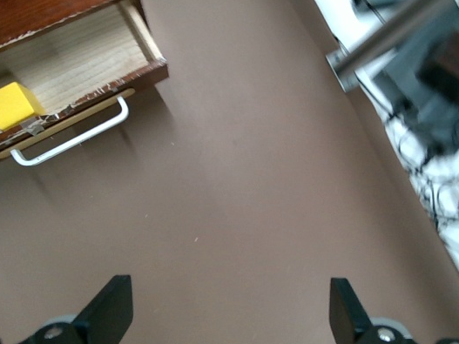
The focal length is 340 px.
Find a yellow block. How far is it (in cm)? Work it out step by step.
Position in the image: (11, 104)
Endpoints: (3, 87), (20, 122)
Span in the image = sqrt((20 - 3)^2 + (122 - 87)^2) = 39 px
Actual span ≈ 5.1 cm
Depth = focal length * actual span / span in the image = 340 * 5.1 / 39 = 44.5 cm
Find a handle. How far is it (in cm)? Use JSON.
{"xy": [16, 155], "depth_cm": 46.8}
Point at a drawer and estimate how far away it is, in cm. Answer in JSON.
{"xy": [83, 62], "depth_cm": 50.7}
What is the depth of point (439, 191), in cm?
65.2
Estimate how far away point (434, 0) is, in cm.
42.1
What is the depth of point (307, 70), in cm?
71.0
